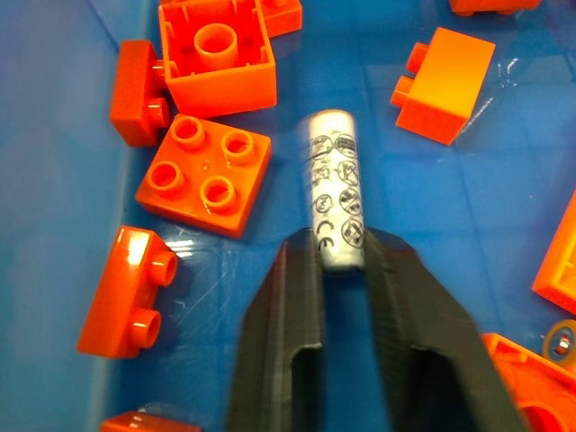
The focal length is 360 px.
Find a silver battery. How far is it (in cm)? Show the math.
Location: (335, 193)
Edges: (310, 192), (360, 188)
Apparent size = sqrt((360 - 310)^2 + (192 - 188)^2) = 50 px
Physical size ≈ 1.5 cm
Distance from the camera = focal length * physical size / apparent size = 360 * 1.5 / 50 = 10.8 cm
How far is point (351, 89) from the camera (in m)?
0.129
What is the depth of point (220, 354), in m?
0.098
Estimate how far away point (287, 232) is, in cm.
10.9
